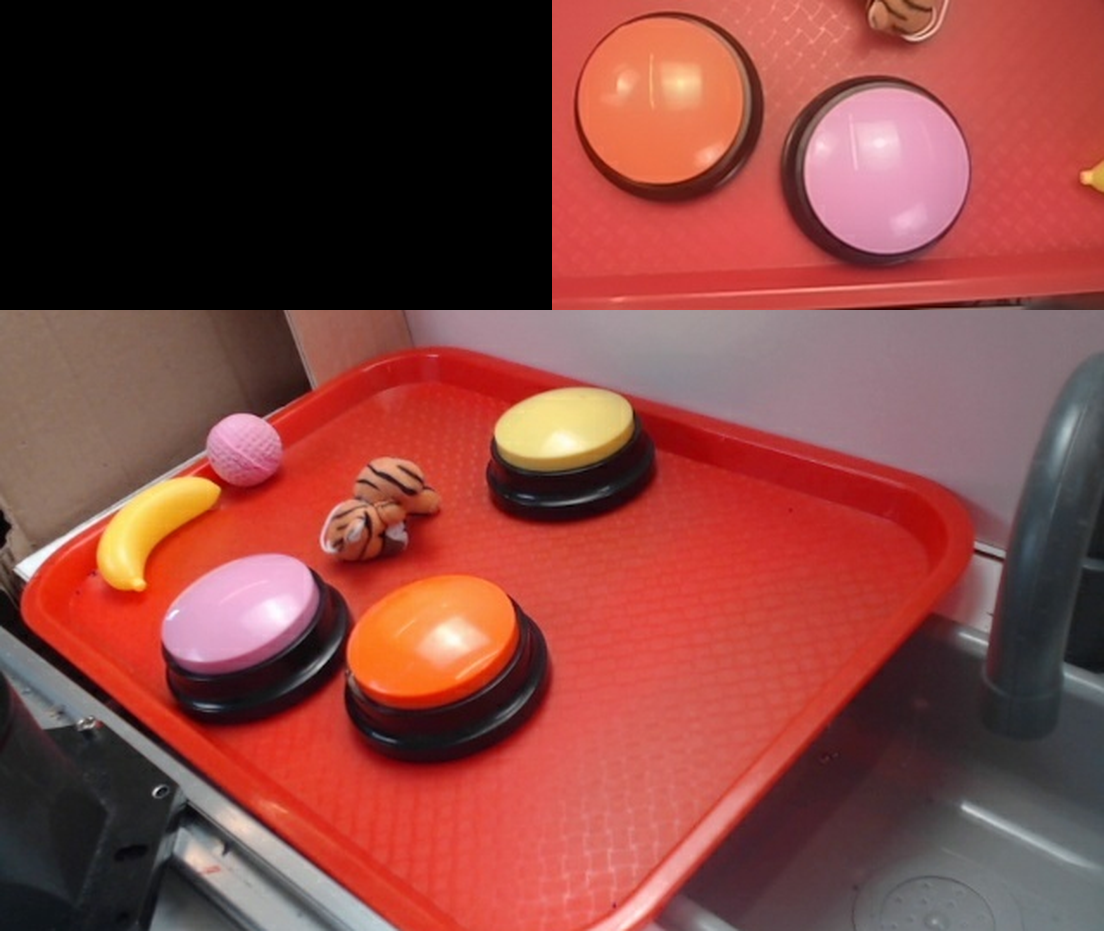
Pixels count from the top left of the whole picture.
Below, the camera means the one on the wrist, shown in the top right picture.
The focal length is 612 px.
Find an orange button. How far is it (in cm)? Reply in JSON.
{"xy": [667, 100], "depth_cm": 26.0}
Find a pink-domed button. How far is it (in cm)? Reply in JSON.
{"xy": [879, 166], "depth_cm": 25.8}
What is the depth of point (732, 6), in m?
0.291
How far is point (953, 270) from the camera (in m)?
0.283
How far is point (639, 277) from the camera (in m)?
0.287
